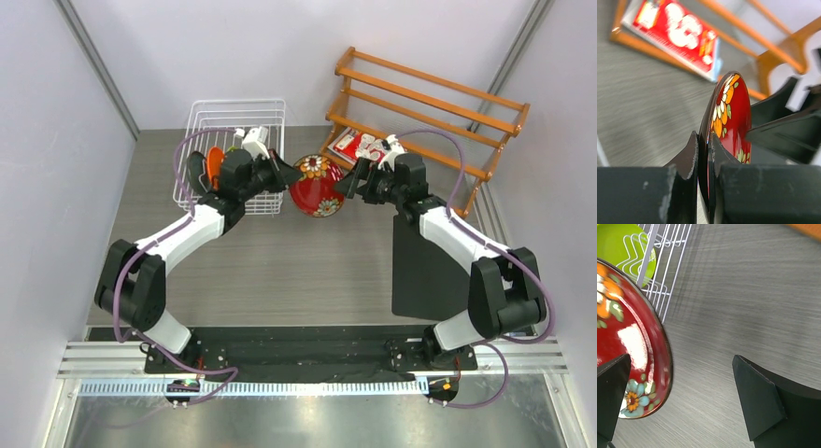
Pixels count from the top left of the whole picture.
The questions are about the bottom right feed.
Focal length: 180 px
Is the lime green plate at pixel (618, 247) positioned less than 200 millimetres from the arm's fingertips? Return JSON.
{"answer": false}
